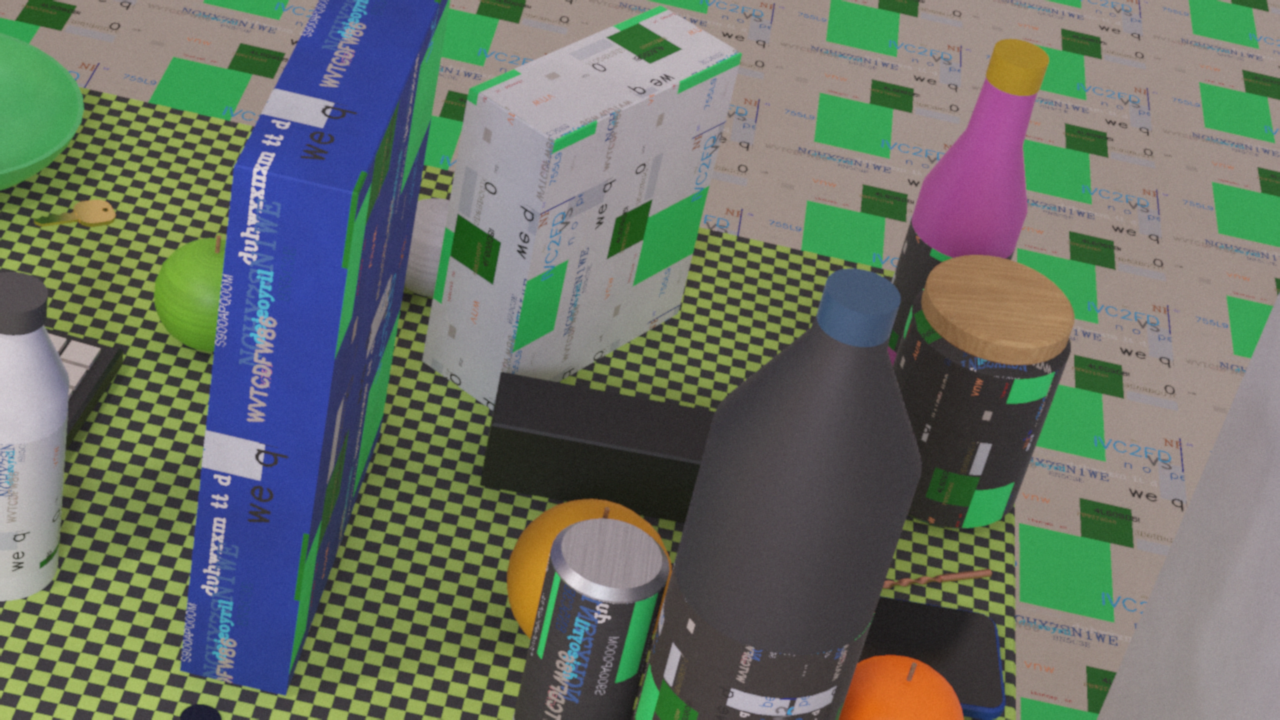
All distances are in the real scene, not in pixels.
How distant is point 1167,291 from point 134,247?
5.336ft

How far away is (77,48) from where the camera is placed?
9.055 ft

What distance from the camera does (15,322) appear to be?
1097 mm

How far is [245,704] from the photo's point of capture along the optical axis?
116.0 cm

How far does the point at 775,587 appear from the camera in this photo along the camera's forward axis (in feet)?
3.30

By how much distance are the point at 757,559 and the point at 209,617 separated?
28.7 centimetres

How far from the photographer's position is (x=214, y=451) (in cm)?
108.6

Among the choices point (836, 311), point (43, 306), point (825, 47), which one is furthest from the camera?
point (825, 47)

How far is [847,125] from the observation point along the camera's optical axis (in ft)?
9.65

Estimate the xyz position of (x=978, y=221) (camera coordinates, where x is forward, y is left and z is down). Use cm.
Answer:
(134.7, -18.4, -7.5)

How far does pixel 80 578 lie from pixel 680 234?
0.41 meters

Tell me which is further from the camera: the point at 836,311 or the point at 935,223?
the point at 935,223

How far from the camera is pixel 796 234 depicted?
273.7 cm

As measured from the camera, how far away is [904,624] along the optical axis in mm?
1279

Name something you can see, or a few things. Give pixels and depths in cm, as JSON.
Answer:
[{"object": "key", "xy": [82, 215], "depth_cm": 143.2}]

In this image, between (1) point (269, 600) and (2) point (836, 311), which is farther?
(1) point (269, 600)

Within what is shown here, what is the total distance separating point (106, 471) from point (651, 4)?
190.5 centimetres

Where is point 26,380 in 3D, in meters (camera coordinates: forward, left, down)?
(1.113, 0.275, 0.009)
